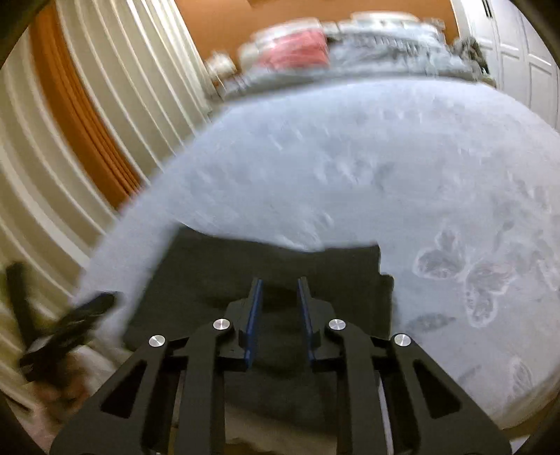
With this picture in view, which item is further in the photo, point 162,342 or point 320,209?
point 320,209

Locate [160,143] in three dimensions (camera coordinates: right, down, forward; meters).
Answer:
(-0.893, -0.633, 1.353)

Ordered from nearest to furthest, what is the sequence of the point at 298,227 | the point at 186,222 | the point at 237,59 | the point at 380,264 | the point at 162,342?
the point at 162,342 → the point at 380,264 → the point at 298,227 → the point at 186,222 → the point at 237,59

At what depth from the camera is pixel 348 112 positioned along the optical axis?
570mm

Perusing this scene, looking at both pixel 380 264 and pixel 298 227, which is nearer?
pixel 380 264

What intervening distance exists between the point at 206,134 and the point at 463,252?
3.130 ft

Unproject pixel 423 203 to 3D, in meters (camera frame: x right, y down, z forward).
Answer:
(0.210, -0.036, 0.264)

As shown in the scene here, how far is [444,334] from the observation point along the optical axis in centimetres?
14.8

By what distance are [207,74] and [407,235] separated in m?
2.297

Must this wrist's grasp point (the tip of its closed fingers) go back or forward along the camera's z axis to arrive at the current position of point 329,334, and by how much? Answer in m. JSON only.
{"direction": "back", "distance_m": 0.055}

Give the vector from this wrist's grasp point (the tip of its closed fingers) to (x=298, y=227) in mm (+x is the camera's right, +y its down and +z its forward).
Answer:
(25, -37, 180)

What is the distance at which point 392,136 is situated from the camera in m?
0.405

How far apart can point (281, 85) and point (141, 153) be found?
1.017 m

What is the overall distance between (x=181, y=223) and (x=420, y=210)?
16.99 inches

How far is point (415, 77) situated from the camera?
2.545ft

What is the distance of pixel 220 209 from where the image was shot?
40.1 cm

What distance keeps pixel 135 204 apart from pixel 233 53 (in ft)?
6.452

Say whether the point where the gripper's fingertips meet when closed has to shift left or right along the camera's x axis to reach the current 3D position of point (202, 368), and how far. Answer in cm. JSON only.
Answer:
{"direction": "left", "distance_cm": 2.5}

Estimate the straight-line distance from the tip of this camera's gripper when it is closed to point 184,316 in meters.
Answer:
0.175

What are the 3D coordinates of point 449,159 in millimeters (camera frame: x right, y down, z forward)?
(327, -133, 304)

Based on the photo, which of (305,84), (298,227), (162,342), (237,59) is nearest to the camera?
(162,342)

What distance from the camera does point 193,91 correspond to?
5.296ft

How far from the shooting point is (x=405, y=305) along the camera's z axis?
0.188 metres

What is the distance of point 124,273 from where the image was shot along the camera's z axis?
0.367 metres

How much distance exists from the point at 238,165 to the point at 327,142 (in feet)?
0.727

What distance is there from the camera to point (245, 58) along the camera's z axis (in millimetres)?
1443

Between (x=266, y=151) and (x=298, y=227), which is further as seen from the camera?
(x=266, y=151)
